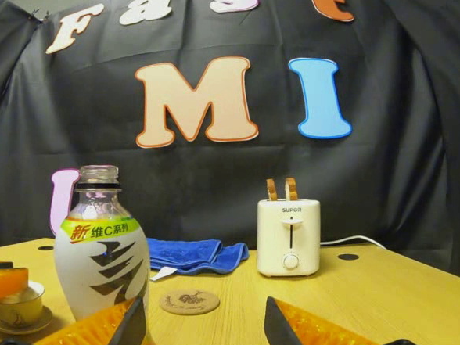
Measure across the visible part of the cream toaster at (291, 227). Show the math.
True span ≈ 12.2 cm
Edges: (256, 227), (320, 227)
Span in pixels = 320 - 256 = 64 px
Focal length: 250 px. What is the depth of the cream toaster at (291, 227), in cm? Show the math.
Depth = focal length × true span / span in pixels = 250 × 12.2 / 64 = 47.7 cm
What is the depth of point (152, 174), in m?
0.76
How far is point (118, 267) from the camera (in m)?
0.14
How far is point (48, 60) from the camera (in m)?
0.84
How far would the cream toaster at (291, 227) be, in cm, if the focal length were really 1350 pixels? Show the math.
Depth = focal length × true span / span in pixels = 1350 × 12.2 / 64 = 257.3 cm
